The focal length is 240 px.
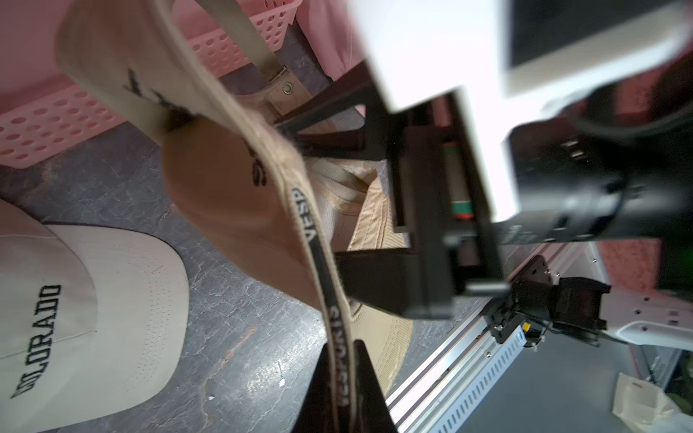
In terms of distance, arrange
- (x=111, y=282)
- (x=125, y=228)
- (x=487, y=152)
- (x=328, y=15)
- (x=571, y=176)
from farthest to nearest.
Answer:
1. (x=328, y=15)
2. (x=125, y=228)
3. (x=111, y=282)
4. (x=571, y=176)
5. (x=487, y=152)

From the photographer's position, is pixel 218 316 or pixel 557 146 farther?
pixel 218 316

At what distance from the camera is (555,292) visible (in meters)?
0.396

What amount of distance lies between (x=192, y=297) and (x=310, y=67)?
0.328m

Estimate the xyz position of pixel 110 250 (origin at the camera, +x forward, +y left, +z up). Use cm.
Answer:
(25.1, 24.1, -3.4)

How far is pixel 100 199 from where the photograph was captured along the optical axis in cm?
25.8

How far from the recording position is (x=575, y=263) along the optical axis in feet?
1.865

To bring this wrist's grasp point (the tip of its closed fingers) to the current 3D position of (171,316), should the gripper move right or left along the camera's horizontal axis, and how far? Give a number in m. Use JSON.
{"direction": "left", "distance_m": 0.185}

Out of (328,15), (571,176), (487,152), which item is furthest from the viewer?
(328,15)

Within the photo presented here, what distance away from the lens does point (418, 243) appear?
0.298 feet

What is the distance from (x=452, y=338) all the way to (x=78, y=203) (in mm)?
535

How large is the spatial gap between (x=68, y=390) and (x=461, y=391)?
1.692 feet

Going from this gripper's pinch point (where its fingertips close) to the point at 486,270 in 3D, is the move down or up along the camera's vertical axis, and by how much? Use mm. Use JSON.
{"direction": "up", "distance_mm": 31}

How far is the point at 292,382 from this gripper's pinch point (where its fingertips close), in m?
0.279

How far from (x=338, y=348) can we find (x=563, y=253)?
27.65 inches

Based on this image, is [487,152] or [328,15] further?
[328,15]

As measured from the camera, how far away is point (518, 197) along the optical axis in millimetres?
102

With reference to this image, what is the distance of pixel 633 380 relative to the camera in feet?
1.944

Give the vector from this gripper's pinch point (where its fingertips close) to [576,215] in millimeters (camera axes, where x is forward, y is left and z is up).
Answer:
(8, -98, 50)

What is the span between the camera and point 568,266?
0.555 meters

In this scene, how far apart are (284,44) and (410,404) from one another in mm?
539

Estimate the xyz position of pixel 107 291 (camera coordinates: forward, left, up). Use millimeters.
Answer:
(240, 233, -71)

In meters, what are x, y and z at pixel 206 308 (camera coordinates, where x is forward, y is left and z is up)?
(0.288, 0.162, -0.104)

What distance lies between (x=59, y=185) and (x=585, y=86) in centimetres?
39.2

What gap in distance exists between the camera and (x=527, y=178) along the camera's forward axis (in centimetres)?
10.3

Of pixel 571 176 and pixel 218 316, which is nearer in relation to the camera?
pixel 571 176

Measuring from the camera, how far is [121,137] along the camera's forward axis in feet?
0.881
